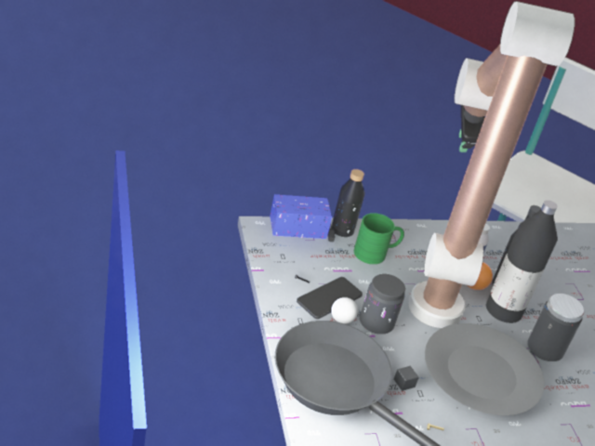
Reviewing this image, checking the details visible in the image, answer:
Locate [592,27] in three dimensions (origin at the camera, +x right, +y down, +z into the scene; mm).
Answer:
(1548, -1026, 4644)

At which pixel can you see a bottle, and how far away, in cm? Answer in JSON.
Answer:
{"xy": [523, 265], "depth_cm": 193.0}

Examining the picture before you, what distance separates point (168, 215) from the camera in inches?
132.79

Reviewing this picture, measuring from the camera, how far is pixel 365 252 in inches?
82.40

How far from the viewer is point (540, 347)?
1935 millimetres

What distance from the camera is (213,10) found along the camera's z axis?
484.0cm

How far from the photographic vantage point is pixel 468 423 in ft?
5.80

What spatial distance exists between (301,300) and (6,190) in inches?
69.76

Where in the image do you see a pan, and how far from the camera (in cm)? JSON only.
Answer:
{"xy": [338, 372], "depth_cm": 181.1}

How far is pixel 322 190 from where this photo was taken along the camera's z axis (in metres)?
3.68

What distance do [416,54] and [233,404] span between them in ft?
9.02

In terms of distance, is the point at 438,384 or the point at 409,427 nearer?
the point at 409,427

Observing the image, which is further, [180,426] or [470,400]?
[180,426]

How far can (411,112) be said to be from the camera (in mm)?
4334

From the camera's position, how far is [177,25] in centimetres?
462.4

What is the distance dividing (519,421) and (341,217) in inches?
25.19

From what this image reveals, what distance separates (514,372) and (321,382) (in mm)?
436

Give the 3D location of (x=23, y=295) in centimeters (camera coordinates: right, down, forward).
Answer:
(-89.8, 23.9, 290.7)

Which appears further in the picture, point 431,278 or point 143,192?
point 143,192
